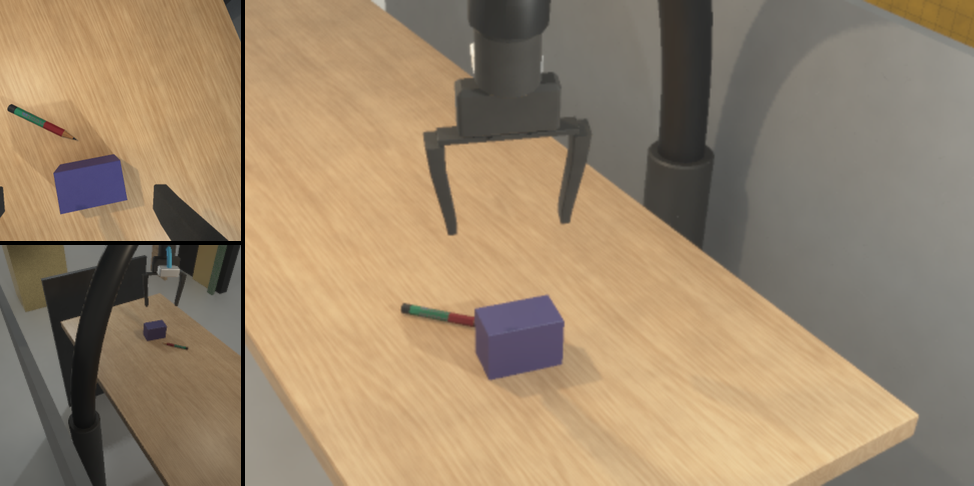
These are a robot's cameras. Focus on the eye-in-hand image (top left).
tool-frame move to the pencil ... 6.5 cm to the left, 2.7 cm up and 14.5 cm forward
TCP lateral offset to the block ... 0.3 cm to the right
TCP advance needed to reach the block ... 8.8 cm
